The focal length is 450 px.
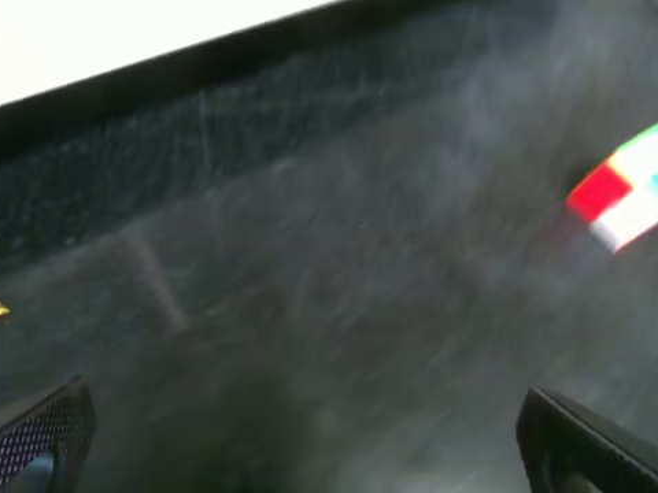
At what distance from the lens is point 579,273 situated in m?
0.317

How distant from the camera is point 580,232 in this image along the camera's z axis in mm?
335

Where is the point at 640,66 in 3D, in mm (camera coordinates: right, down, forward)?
(296, -171, 441)

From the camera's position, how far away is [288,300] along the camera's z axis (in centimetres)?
28.1

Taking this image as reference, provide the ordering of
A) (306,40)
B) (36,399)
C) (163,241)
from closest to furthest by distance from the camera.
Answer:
(36,399)
(163,241)
(306,40)

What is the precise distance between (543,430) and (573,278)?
10.15 inches

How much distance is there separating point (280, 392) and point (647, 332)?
241mm

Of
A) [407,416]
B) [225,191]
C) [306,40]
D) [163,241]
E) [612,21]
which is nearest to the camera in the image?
[407,416]

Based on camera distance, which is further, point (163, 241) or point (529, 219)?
point (529, 219)

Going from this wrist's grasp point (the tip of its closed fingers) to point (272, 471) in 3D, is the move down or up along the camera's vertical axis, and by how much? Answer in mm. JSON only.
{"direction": "down", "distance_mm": 86}

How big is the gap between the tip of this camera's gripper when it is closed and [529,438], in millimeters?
48

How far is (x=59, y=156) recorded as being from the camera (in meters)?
0.311

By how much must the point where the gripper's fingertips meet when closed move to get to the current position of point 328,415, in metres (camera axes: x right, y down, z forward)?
(0.004, 0.063, 0.150)

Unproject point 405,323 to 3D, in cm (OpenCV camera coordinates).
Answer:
(4.7, 4.8, 28.3)

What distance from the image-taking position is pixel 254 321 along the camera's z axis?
0.272 m

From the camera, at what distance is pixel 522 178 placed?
0.355 meters

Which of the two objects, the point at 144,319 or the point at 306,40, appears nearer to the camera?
the point at 144,319

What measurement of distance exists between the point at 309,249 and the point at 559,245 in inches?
7.07

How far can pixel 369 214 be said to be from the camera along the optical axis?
322mm

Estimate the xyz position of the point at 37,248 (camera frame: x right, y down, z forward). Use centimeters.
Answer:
(-18.7, 0.1, 27.7)

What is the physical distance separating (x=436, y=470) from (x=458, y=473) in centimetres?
1.2

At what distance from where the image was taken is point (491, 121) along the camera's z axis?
0.383 meters

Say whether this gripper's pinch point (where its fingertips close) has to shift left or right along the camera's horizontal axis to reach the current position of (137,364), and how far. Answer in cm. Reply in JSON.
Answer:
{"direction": "left", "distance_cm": 10.5}

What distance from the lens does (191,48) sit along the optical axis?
1.246 feet

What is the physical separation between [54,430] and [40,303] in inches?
8.62

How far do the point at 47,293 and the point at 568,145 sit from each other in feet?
1.314
